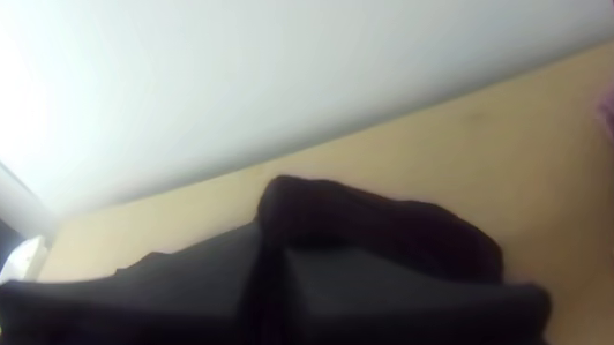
> How far is pixel (562, 137) away from pixel (73, 204) (metres)? Round it.
Roughly 1.20 m in a straight line.
> Now find how far pixel (573, 178) is from pixel (111, 102). Give it in metres. Round it.
About 0.72 m apart.
> Farther one, pixel (73, 204) or pixel (573, 178)?
That's pixel (73, 204).
> Let me check the distance from pixel (504, 30) to pixel (418, 103). Give it in metres. Round it.
0.17 m
> what depth is pixel (418, 103) at
Give it in metres. Round it.
Close to 0.56 m.
> distance from camera to pixel (504, 30) (metres)? Round it.
It's about 0.46 m away.
> what is distance of pixel (562, 137) to the camera
Give it in metres. Round it.
Maybe 0.32 m.
> Figure out whether pixel (111, 102) or pixel (568, 98) is nearer the camera.
Pixel (568, 98), I think.
